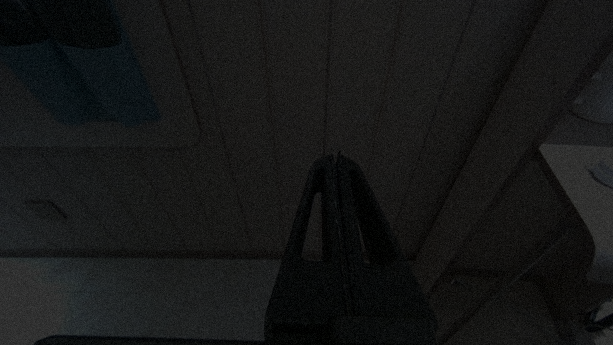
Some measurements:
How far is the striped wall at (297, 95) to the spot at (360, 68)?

~14.4 centimetres

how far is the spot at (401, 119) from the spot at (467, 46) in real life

~19.3 centimetres

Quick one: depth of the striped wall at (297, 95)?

~69.0 centimetres

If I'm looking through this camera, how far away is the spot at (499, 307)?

~110.3 centimetres

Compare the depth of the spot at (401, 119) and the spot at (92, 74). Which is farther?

the spot at (401, 119)

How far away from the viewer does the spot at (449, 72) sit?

~64.7 centimetres

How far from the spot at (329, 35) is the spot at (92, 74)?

~44.8 centimetres

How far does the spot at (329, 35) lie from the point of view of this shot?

~59.5 centimetres

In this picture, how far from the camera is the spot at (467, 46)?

~60.8 centimetres

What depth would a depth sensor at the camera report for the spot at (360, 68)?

~64.2 centimetres

